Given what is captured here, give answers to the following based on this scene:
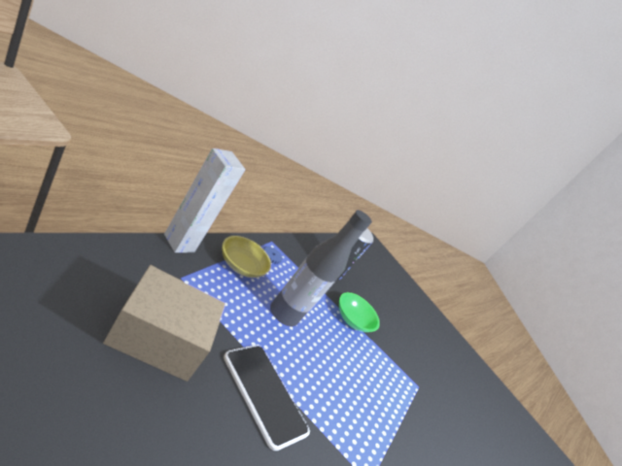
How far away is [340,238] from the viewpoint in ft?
2.25

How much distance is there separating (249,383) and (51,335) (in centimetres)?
25.0

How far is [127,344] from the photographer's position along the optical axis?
53.9 cm

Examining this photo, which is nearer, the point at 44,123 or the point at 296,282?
the point at 296,282

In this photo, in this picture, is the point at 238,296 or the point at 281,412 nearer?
the point at 281,412

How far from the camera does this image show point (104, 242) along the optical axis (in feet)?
2.18

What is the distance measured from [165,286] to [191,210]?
0.17 metres

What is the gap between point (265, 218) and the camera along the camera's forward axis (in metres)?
2.67

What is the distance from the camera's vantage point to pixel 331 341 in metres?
0.80

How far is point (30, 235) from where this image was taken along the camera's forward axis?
59.9cm

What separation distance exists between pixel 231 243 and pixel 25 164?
152.2 centimetres

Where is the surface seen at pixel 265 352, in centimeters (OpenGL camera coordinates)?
(-6.8, -18.0, -67.1)

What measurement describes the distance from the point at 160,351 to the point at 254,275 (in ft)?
0.83

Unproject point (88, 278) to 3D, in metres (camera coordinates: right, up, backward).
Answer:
(-0.298, -0.061, -0.601)

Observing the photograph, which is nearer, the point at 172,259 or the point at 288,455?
the point at 288,455

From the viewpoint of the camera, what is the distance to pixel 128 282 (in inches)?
24.92

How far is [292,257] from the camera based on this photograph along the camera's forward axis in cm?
92.8
